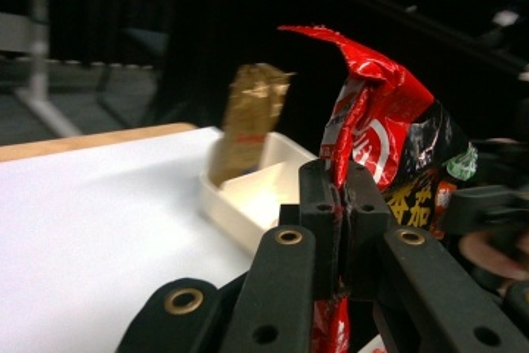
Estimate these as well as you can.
* **the gold packet at pixel (259, 88) longest visible dimension:** 14 cm
* **the gold packet at pixel (259, 88) distance to camera:** 37 cm
